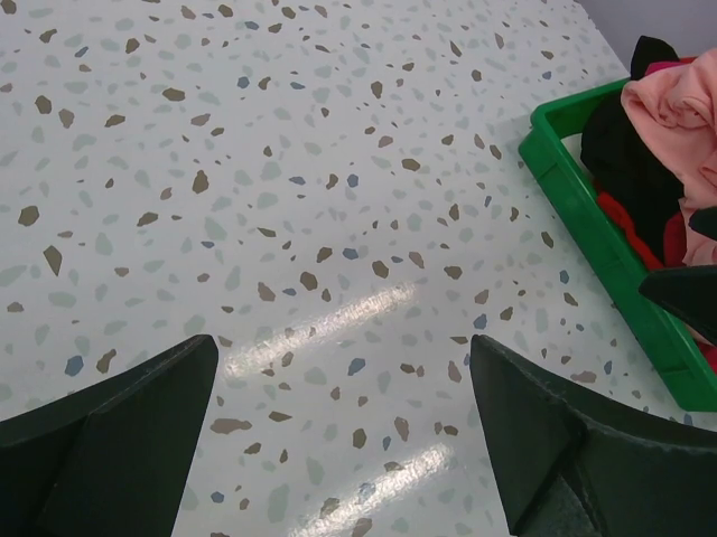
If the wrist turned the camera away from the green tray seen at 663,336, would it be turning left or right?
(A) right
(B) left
(B) left
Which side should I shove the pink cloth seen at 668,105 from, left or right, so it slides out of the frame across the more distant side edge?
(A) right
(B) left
(A) right
